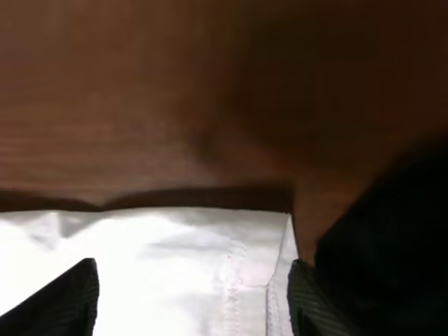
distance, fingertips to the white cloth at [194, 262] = 2.3 in
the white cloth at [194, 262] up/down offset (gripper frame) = 1.3 in down
